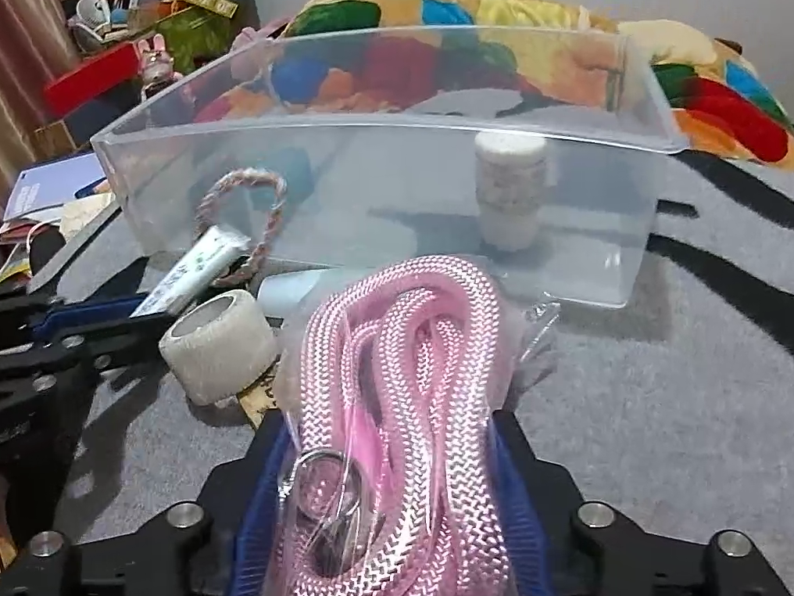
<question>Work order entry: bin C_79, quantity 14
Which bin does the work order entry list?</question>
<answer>Bin C_79</answer>
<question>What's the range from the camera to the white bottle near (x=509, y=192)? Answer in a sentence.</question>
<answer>From where the picture was taken, the white bottle near (x=509, y=192) is about 15.6 cm away.</answer>
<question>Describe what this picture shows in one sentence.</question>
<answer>A gripper holds a pink braided cord in clear plastic in front of a clear plastic box, with a roll of white tape, a braided loop and other small items nearby on a grey cloth with black markings.</answer>
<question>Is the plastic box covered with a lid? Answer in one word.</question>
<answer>No</answer>
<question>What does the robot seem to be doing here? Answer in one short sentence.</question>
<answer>It seems to be gripping a bagged item to move it, perhaps into or out of the box.</answer>
